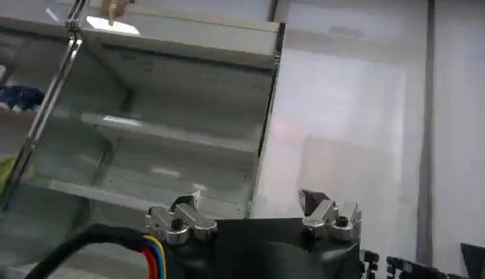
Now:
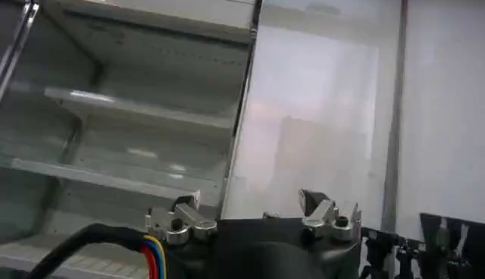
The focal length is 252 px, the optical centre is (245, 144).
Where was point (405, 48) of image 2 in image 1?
[434, 66]
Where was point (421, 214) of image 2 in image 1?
[462, 245]
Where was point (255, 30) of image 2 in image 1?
[278, 56]
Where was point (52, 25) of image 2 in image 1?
[91, 57]
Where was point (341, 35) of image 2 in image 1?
[365, 56]
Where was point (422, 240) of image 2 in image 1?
[465, 275]
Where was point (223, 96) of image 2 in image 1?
[247, 119]
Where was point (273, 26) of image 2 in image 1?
[298, 50]
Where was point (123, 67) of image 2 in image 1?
[151, 92]
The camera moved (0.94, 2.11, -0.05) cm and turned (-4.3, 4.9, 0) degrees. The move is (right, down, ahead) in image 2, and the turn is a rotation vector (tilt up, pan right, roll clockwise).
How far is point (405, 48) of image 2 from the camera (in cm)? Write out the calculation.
In image 1: (434, 66)
Lens distortion: small
Without the rotation = (434, 66) rotated by (4.3, -4.9, 0) degrees = (407, 50)
Parallax in x = 407 − 405 = 2 px, too small to triangulate
Depth by eye ≈ 191.9 cm
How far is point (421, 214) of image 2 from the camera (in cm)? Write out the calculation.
In image 1: (462, 245)
Lens distortion: small
Without the rotation = (462, 245) rotated by (4.3, -4.9, 0) degrees = (422, 218)
Parallax in y = 218 − 214 = 4 px, too small to triangulate
Depth by eye ≈ 170.5 cm
